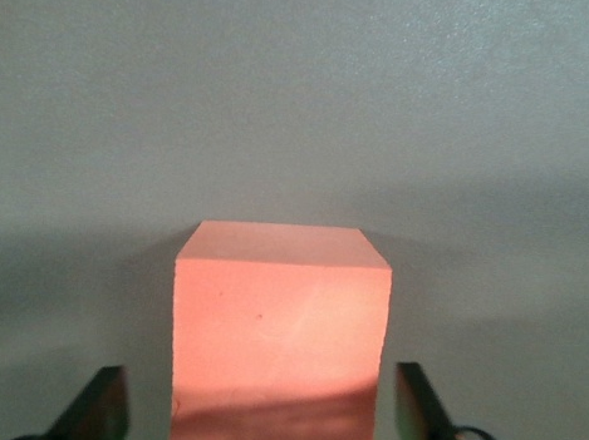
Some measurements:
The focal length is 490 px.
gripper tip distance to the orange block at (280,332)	34 mm
